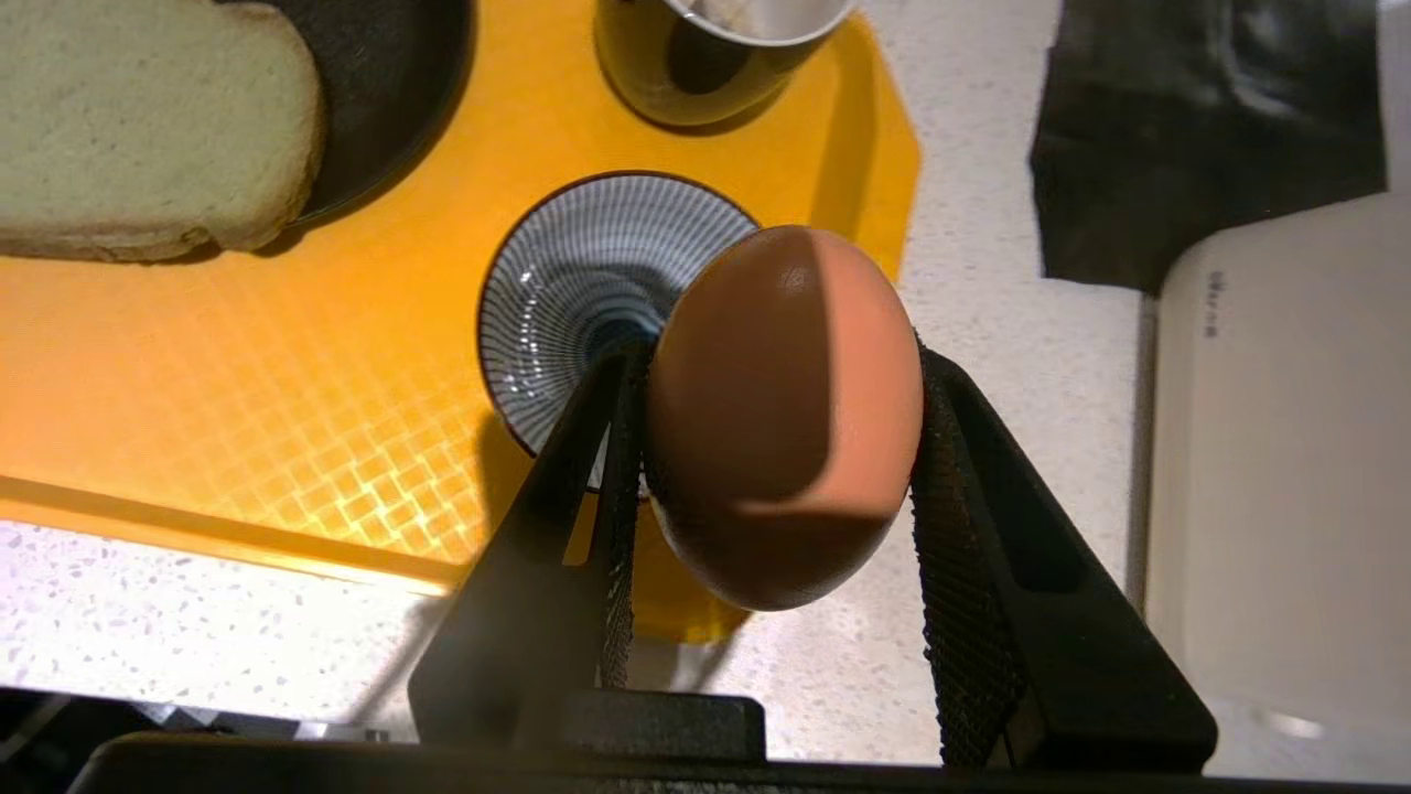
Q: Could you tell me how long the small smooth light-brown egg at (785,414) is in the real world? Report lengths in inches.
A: Approximately 2.4 inches.
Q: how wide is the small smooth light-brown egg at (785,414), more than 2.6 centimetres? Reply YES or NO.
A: YES
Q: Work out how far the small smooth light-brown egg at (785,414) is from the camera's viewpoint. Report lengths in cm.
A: 9.9 centimetres, roughly.
